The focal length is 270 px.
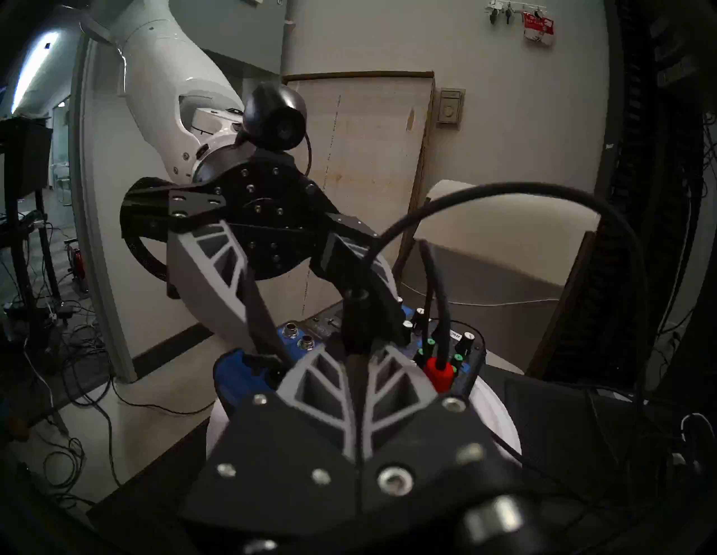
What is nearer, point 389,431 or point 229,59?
point 389,431

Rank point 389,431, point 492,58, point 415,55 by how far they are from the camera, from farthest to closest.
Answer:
1. point 415,55
2. point 492,58
3. point 389,431

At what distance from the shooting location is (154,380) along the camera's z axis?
101.2 cm

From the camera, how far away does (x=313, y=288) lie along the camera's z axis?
1090 mm

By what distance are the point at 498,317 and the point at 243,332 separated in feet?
3.755

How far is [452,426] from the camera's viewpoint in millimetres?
66

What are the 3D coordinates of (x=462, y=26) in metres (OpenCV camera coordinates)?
(0.383, -0.870, 0.814)

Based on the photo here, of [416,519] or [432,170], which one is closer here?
[416,519]

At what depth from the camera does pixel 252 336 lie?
0.326ft

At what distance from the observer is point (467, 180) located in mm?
970

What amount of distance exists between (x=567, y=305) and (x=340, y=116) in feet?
3.119

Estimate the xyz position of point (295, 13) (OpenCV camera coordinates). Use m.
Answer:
(-0.259, -1.140, 1.017)

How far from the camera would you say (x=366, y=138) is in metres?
0.965

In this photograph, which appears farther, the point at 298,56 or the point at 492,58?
the point at 298,56

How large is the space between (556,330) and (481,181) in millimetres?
619

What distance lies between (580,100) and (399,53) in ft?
2.171

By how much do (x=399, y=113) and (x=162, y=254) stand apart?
1.044 m

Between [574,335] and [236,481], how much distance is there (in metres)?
1.137

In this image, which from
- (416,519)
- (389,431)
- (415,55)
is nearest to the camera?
(416,519)

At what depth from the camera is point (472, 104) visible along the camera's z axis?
0.889 m

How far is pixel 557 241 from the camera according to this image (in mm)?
589

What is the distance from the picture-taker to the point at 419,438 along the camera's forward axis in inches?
2.48

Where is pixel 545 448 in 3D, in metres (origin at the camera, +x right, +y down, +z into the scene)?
(0.163, 0.152, 0.197)
